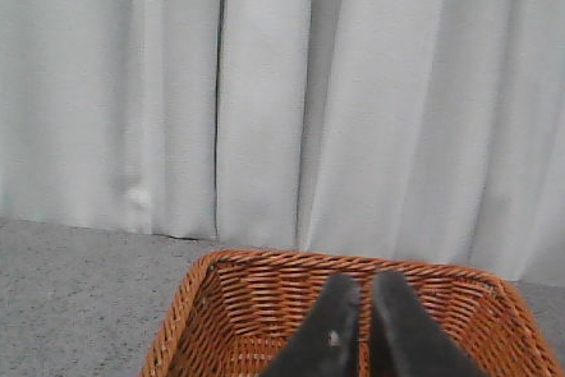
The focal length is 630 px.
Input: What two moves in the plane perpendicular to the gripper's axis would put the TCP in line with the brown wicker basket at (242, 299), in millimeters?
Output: left 88; down 189
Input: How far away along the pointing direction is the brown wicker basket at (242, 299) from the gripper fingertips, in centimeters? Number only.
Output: 31.9
